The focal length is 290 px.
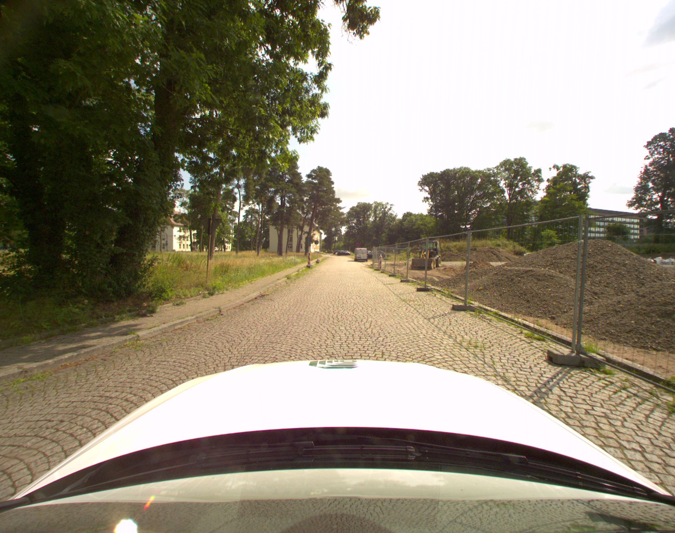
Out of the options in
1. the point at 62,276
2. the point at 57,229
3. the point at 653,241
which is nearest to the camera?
the point at 62,276

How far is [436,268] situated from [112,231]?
24253mm

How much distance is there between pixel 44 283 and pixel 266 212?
4838cm

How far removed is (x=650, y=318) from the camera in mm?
6274

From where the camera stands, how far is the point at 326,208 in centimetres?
5834

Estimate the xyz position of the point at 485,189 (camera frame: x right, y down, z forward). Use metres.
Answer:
(39.45, -20.64, 79.04)

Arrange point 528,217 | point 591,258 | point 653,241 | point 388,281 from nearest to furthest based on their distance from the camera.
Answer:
point 591,258, point 388,281, point 653,241, point 528,217

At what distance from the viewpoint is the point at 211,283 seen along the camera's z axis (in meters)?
10.4

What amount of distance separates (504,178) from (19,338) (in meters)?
92.7

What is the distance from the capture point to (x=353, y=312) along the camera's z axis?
23.4 feet

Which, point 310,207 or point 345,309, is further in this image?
point 310,207

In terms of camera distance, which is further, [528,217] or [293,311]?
[528,217]

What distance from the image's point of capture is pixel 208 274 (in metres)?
11.0

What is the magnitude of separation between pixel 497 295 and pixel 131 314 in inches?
410

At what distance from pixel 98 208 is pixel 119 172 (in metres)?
0.99

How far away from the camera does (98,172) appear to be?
5.59 m

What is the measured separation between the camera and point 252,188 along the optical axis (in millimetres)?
29914

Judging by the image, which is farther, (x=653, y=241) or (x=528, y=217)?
(x=528, y=217)

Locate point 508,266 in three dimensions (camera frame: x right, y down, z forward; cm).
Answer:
(675, 0, 1188)

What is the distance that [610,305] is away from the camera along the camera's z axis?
7.09m

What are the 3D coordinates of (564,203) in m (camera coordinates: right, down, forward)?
(56.01, -15.55, 73.80)

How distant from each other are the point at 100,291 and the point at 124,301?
0.60m

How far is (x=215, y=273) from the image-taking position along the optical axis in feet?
39.6
